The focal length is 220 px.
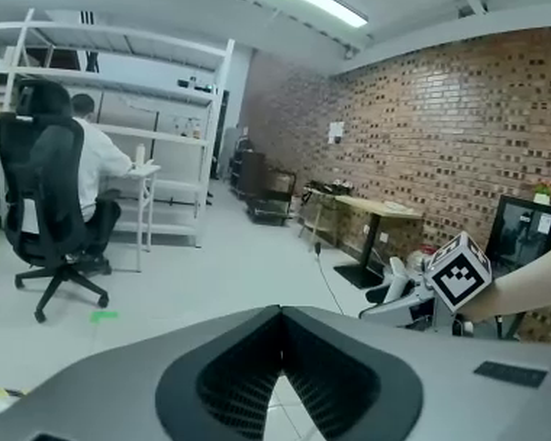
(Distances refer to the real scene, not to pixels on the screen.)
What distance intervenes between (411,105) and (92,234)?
2826mm

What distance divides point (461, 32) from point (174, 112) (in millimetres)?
3672

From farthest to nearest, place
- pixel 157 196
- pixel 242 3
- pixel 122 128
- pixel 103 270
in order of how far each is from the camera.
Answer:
pixel 157 196, pixel 242 3, pixel 122 128, pixel 103 270

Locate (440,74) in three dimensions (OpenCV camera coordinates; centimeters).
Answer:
(158.7, -135.4, 150.0)

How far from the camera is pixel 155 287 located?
1388 millimetres

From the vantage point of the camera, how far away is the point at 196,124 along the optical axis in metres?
2.102

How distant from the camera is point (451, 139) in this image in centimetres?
151.3

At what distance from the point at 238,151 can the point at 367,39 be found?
3538mm

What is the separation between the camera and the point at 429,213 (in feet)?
5.739

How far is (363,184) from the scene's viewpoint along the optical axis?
2.474 m

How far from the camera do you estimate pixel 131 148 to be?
9.189 feet

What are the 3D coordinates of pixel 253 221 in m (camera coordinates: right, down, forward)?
(-0.341, 0.014, 3.300)

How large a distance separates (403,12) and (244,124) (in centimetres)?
576.0

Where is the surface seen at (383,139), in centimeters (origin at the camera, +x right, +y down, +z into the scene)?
(121.3, -88.2, 217.8)

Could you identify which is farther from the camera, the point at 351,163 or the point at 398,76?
the point at 351,163

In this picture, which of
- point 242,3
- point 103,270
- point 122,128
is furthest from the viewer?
point 242,3

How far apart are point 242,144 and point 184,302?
16.378 ft

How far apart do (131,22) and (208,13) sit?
2550mm

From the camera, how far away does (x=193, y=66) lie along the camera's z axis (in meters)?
1.964

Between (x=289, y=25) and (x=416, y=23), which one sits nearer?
(x=416, y=23)

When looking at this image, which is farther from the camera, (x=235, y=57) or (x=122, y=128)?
(x=235, y=57)

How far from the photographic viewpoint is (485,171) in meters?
1.291

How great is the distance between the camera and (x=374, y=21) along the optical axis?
1845 mm
